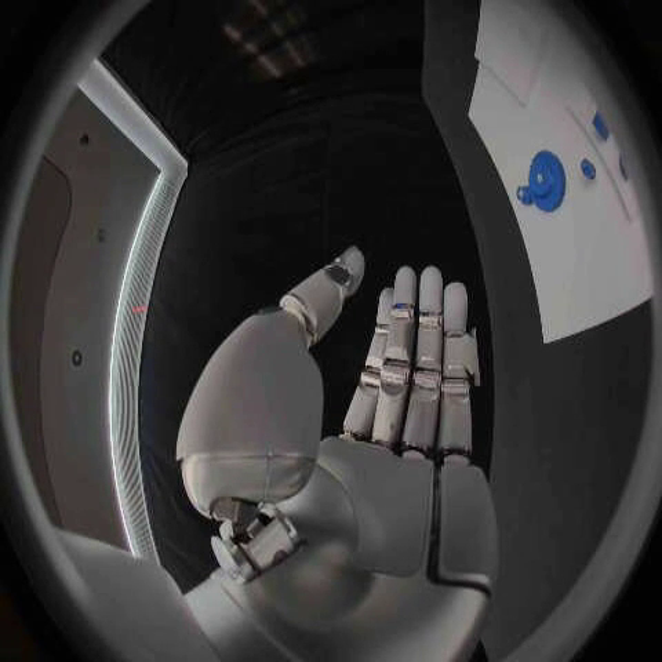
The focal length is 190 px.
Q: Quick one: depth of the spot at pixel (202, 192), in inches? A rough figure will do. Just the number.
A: 34
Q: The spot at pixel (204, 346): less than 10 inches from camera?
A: no
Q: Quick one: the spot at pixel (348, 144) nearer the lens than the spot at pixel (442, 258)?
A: no
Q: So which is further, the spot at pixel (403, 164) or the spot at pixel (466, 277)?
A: spot at pixel (403, 164)
